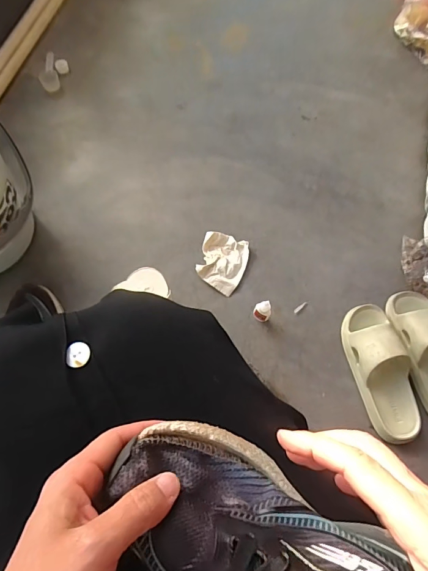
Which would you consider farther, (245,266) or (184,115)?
(184,115)

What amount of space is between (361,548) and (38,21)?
1287mm

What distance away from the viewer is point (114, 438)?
249 millimetres

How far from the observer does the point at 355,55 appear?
103.0cm

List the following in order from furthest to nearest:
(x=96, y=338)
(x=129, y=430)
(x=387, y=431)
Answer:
(x=387, y=431) → (x=96, y=338) → (x=129, y=430)

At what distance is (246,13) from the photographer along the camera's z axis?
1091 millimetres

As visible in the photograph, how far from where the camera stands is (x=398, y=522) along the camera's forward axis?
183 mm

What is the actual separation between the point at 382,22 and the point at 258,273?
83.6cm

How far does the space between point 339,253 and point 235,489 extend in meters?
0.663

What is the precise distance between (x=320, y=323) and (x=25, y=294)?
0.572 meters

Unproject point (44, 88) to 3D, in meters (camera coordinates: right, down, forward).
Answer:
(-0.418, -0.486, 0.942)

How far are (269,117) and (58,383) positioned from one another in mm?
857

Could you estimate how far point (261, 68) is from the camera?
3.321ft

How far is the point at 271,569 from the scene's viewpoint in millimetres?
207

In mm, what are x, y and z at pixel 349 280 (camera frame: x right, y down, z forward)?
(287, -11, 806)

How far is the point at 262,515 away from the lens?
0.243 meters

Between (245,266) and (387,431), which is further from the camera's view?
(245,266)

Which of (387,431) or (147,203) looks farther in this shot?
(147,203)

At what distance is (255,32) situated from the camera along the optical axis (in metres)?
1.069

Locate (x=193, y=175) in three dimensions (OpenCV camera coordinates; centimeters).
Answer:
(-4.7, -25.5, 88.0)

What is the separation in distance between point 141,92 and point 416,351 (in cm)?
87.6

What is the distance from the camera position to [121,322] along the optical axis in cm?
32.1

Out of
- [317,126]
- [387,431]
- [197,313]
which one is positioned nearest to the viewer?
[197,313]
